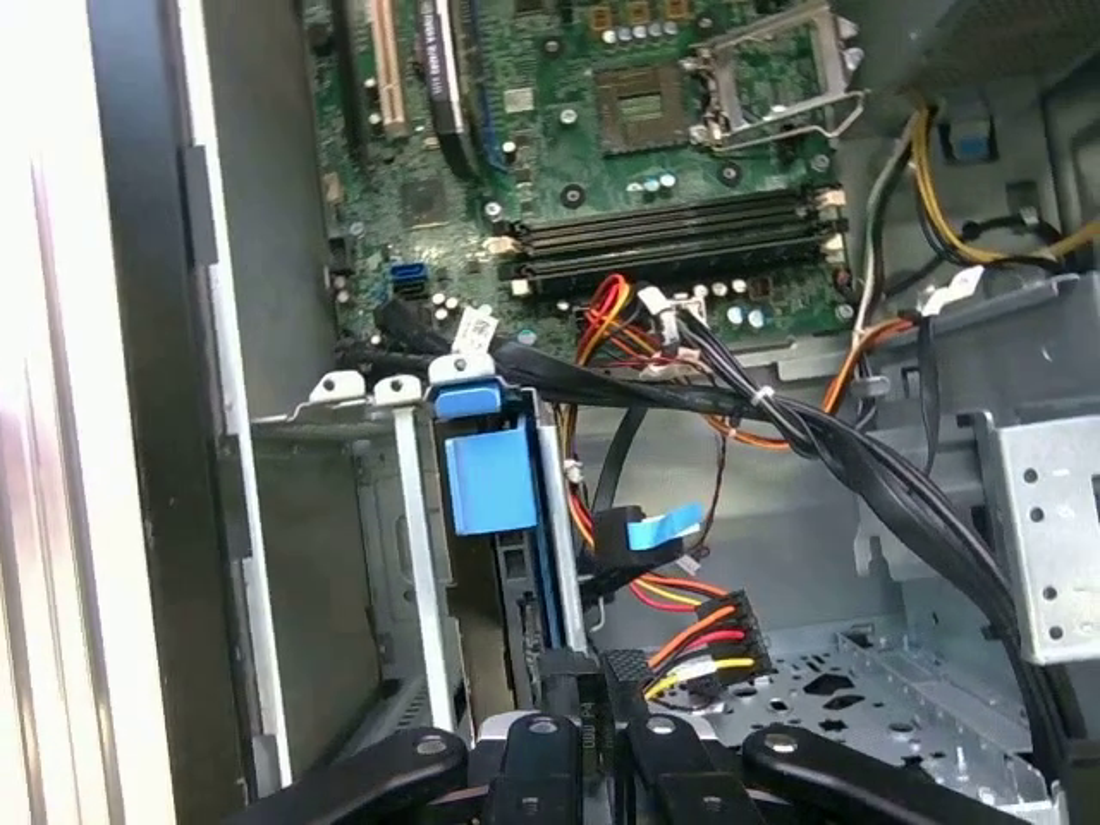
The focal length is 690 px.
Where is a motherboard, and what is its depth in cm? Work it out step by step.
Location: (521, 150)
Endpoints: (322, 177), (834, 177)
Span in pixels = 834 - 322 = 512 px
Physical span ~ 24.4 cm
Distance = focal length * physical span / span in pixels = 690 * 24.4 / 512 = 32.9 cm
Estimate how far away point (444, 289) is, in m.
0.32
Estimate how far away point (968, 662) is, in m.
0.27
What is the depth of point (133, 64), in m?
0.17
